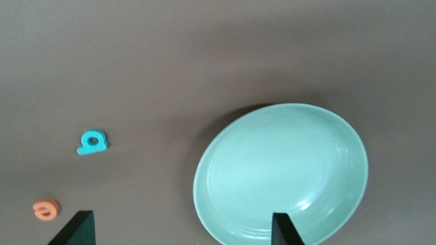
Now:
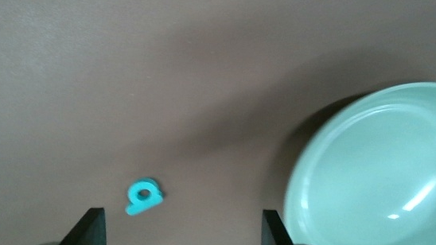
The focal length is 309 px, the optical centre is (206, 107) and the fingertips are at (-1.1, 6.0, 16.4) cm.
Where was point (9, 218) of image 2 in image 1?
out of view
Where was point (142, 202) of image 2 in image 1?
[90, 147]
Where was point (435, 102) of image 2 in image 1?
[324, 121]
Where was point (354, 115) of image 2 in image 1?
[261, 118]
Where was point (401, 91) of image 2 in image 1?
[299, 108]
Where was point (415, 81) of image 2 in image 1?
[310, 104]
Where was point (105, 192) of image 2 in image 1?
[63, 133]
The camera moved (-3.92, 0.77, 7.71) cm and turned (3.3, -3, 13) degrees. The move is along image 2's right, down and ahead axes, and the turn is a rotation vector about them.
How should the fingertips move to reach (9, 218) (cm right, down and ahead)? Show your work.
In image 1: out of view, so can't triangulate
Depth by eye: about 25.5 cm
Right of the camera = (x - centre x) * depth / focal length = (9 - 206) * 25.5 / 309 = -16.3 cm
Down from the camera = (y - centre y) * depth / focal length = (218 - 107) * 25.5 / 309 = 9.2 cm
Offset = (right, down, depth) - fingertips = (-16.3, 9.2, 25.5) - (-1.1, 6.0, 16.4) = (-15.2, 3.2, 9.1) cm
Is that point where the fingertips would close? no
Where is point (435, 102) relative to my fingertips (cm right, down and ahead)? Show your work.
In image 1: (324, 121)
Lens distortion: small
Without the rotation = (324, 121) rotated by (-3.3, 3, -13) degrees = (345, 110)
Parallax in x = 345 - 435 = -90 px
Pixels from centre = 345 - 206 = 139 px
Depth = (focal length * move right - pixels from centre * move ahead) / parallax = (309 * (-3.92) - 139 * 7.71) / (-90) = (-1211.28 - 1071.69) / (-90) = -2282.97 / (-90) = 25.4 cm
Right of the camera: about 19.1 cm
Down from the camera: about -0.5 cm
Offset = (right, down, depth) - fingertips = (19.1, -0.5, 25.4) - (-1.1, 6.0, 16.4) = (20.2, -6.5, 9.0) cm
Is that point where the fingertips would close? no
